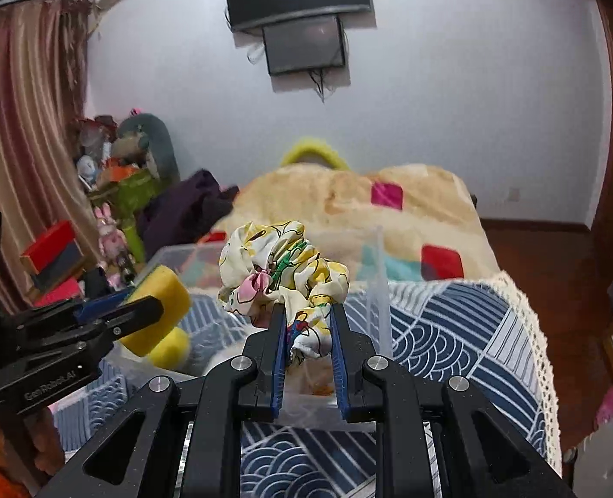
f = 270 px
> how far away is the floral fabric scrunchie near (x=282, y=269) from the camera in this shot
I'd estimate 13.1 centimetres.
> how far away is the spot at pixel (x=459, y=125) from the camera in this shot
I'd estimate 117.0 centimetres.
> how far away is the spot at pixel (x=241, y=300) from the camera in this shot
I'd estimate 12.0 centimetres.
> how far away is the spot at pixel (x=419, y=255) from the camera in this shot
I'd estimate 48.5 centimetres.
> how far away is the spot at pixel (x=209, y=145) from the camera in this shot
I'd estimate 149.9 centimetres.
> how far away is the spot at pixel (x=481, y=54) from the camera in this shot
I'd estimate 88.9 centimetres.
